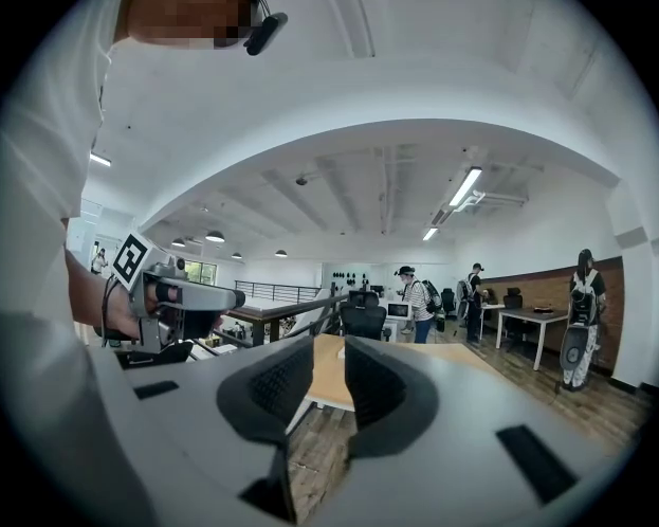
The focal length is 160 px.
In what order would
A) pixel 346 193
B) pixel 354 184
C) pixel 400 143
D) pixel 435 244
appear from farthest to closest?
pixel 435 244 > pixel 346 193 > pixel 354 184 > pixel 400 143

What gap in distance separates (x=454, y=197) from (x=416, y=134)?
2.43 m

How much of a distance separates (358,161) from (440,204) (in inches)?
102.88

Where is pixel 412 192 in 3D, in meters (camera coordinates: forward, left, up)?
(3.443, -2.007, 1.730)

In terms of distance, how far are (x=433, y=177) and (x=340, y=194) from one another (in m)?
2.26

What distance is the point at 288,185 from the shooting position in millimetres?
3798

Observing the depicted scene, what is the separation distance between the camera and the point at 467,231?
13.801 feet

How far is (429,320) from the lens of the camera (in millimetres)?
2084

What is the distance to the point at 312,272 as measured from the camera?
17.920ft

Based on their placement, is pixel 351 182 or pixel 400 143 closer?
pixel 400 143

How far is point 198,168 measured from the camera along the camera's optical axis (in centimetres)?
141.2

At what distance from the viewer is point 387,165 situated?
2.63 meters

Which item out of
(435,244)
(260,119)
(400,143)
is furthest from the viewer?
(435,244)

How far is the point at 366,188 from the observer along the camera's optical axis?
3.64 metres

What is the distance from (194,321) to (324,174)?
3.50 meters

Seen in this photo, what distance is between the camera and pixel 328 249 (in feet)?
18.39

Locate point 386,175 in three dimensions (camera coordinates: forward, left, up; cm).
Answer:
(289.9, -116.1, 179.1)

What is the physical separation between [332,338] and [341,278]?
412.9 cm

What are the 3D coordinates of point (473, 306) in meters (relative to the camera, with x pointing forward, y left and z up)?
(2.742, -3.131, -0.948)

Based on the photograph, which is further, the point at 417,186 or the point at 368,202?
the point at 368,202

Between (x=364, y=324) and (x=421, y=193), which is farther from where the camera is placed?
(x=421, y=193)

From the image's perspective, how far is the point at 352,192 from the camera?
3.88 meters

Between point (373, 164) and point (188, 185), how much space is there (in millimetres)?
2972
